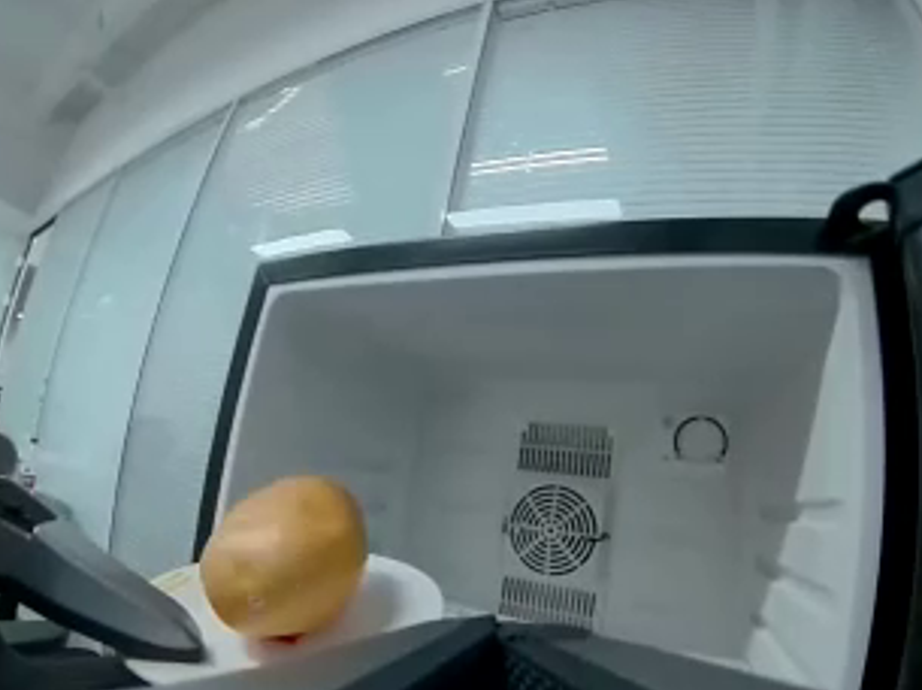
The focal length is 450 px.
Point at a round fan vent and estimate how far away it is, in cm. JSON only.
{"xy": [554, 525], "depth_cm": 39.9}
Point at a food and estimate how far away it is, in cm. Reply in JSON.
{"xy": [285, 555], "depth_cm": 15.8}
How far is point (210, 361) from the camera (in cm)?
113.6
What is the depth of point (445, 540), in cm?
43.6
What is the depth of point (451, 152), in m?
0.96
